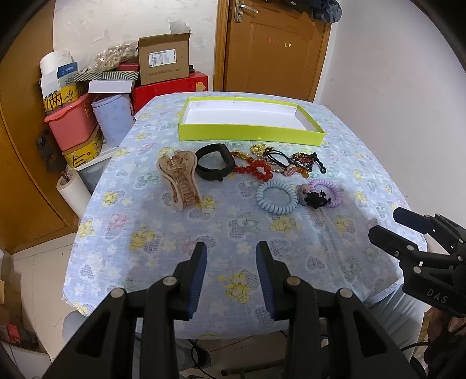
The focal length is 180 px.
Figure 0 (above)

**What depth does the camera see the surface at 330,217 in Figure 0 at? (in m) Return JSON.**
{"estimate_m": 0.213}

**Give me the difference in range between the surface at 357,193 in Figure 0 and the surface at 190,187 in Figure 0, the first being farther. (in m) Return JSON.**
{"estimate_m": 0.057}

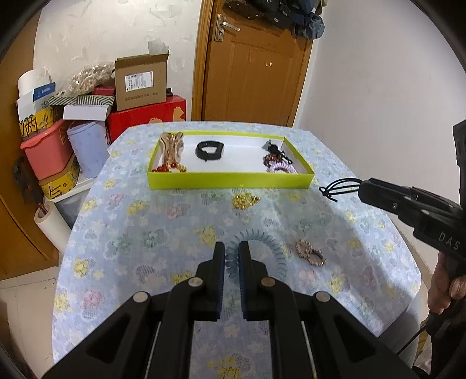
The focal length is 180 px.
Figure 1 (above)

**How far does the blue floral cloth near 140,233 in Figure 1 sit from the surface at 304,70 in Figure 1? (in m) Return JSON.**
{"estimate_m": 1.570}

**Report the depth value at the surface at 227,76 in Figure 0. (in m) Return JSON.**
{"estimate_m": 0.910}

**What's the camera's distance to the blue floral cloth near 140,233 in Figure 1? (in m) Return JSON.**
{"estimate_m": 0.203}

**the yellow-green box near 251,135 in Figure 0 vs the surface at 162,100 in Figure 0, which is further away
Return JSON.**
{"estimate": "surface at 162,100 in Figure 0"}

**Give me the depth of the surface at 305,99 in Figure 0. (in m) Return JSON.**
{"estimate_m": 1.266}

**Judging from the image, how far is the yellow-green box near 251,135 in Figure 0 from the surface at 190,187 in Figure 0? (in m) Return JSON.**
{"estimate_m": 0.169}

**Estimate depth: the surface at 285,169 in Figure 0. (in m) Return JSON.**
{"estimate_m": 0.250}

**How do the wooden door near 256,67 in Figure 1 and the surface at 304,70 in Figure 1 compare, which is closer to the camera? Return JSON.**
{"estimate": "wooden door near 256,67 in Figure 1"}

